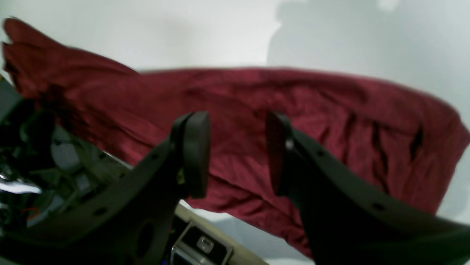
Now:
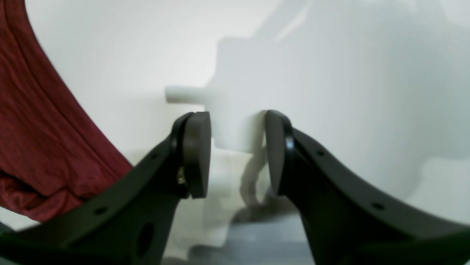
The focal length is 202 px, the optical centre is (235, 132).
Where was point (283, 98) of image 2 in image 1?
hidden
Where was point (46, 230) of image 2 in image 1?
on the gripper
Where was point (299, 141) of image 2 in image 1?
on the gripper
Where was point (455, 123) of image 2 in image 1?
out of view
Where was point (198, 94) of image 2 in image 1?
hidden
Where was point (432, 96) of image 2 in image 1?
out of view
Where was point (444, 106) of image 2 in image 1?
out of view
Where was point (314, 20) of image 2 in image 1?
out of view
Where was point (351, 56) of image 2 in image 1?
out of view
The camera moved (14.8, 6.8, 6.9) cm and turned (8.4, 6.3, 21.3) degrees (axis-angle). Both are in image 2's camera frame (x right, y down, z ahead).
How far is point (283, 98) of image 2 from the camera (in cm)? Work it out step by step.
In image 1: hidden, so can't triangulate
Depth by eye ~ 12.3 cm
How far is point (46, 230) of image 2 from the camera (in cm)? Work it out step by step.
In image 1: it moves with the camera, so can't triangulate
Depth by eye ~ 4.7 cm
